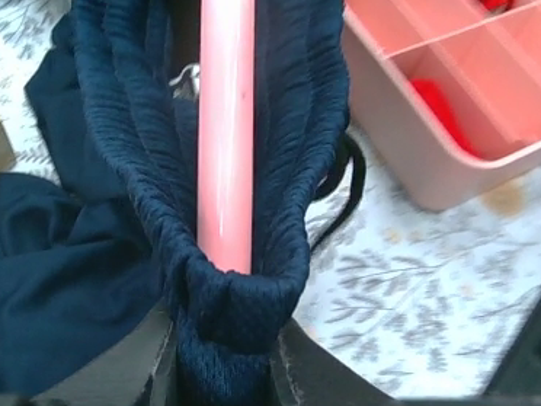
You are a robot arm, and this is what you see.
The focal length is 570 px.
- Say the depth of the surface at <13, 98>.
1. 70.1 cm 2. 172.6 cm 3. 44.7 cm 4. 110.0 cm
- 3
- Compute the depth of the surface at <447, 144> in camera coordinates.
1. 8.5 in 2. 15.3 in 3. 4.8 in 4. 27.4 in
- 2
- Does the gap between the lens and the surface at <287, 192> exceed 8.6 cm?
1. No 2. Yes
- 2
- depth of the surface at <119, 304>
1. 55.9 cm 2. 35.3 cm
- 2
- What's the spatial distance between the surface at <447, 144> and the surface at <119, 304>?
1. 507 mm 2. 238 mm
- 2
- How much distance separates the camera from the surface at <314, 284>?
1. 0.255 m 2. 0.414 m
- 2
